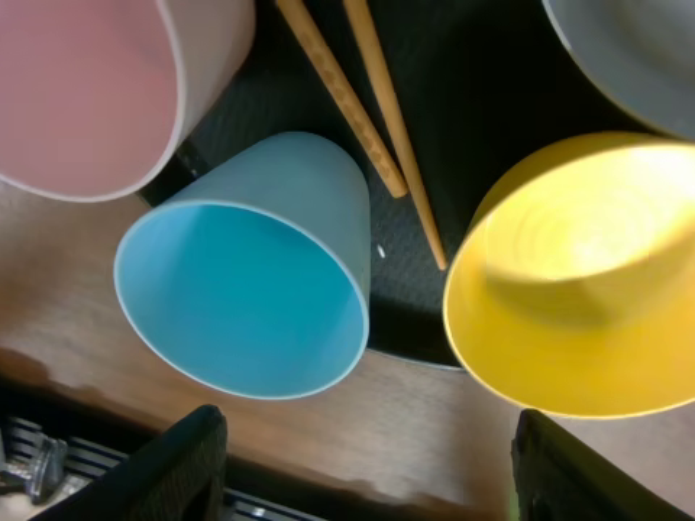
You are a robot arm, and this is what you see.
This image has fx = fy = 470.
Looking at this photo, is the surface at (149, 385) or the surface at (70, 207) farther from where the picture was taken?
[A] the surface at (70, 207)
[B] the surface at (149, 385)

B

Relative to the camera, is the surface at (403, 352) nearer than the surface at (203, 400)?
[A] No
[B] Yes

B

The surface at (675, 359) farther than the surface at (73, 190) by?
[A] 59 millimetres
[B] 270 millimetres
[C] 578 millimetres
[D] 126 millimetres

A

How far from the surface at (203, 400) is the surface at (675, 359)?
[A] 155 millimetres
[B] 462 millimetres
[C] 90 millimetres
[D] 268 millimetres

D

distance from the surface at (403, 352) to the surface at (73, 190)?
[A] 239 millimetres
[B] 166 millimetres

B

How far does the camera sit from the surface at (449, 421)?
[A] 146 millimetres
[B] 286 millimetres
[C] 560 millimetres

B

